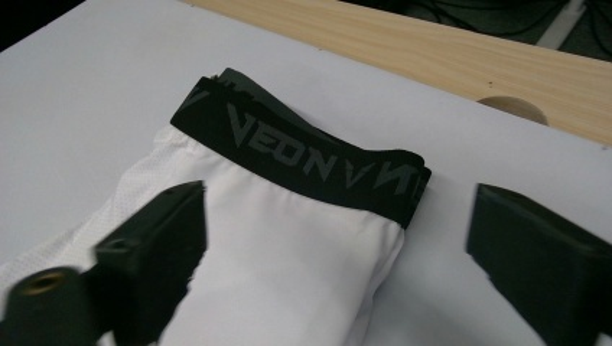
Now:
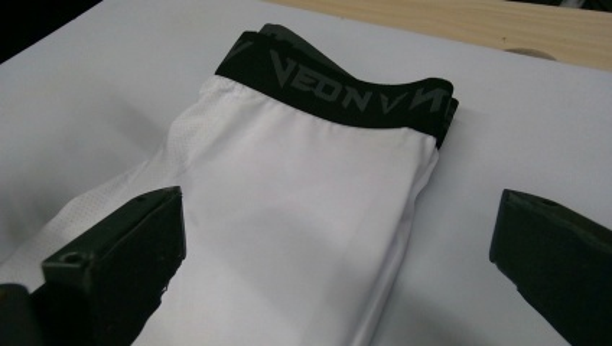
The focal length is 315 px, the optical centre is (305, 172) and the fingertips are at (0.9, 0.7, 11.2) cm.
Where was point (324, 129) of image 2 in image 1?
[282, 198]
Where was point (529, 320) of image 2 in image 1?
out of view
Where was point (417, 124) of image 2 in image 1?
[380, 208]
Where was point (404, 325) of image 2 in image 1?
out of view
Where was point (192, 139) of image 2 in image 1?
[141, 197]
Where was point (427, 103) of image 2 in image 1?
[393, 182]
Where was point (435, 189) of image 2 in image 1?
[397, 280]
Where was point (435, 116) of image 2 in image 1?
[400, 199]
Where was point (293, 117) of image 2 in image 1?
[250, 181]
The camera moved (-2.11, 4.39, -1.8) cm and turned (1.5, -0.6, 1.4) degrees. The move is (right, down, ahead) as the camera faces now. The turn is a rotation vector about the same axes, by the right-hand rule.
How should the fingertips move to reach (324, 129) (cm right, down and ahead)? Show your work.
Match in image 1: (282, 198)
Lens distortion: small
With the camera's turn undone = (282, 198) rotated by (-1.5, 0.6, -1.4) degrees = (286, 207)
Shift in y = 207 - 129 = 78 px
Pixels from centre = 207 - 172 = 35 px
Depth = (focal length * move down - pixels from centre * move ahead) / shift = (315 * 4.39 - 35 * (-1.8)) / 78 = (1382.85 - (-63)) / 78 = 1445.85 / 78 = 18.5 cm
Right of the camera = (x - centre x) * depth / focal length = (324 - 305) * 18.5 / 315 = 1.1 cm
Down from the camera = (y - centre y) * depth / focal length = (129 - 172) * 18.5 / 315 = -2.5 cm
Offset = (right, down, depth) - fingertips = (1.1, -2.5, 18.5) - (0.9, 0.7, 11.2) = (0.2, -3.2, 7.3) cm
Is that point where the fingertips would close? no
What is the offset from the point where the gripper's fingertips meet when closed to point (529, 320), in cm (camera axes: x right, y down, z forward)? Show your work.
Match in image 1: out of view, so can't triangulate
Depth by eye: about 12.2 cm
Right of the camera = (x - centre x) * depth / focal length = (529 - 305) * 12.2 / 315 = 8.7 cm
Down from the camera = (y - centre y) * depth / focal length = (320 - 172) * 12.2 / 315 = 5.7 cm
Offset = (right, down, depth) - fingertips = (8.7, 5.7, 12.2) - (0.9, 0.7, 11.2) = (7.8, 5.0, 1.0) cm
Is that point where the fingertips would close? no
